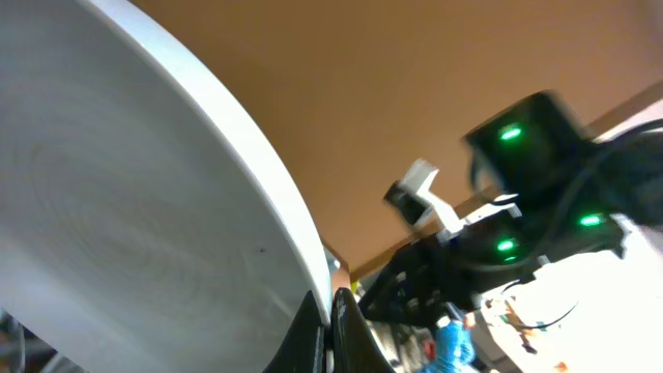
1. depth of pixel column 616, row 343
Roughly is fine.
about 256 cm
2. For pixel column 339, row 138 and pixel column 425, row 171, whose distance to the camera is larger?
pixel column 339, row 138
3. Tell me the distance from the viewpoint to pixel column 487, row 159. Roughly is fine.
about 26 cm
4. Estimate the camera's range to pixel column 219, row 28. Roughly is fine.
about 58 cm
5. Distance of pixel column 346, row 156 from the lens? Roughly is fine.
about 72 cm
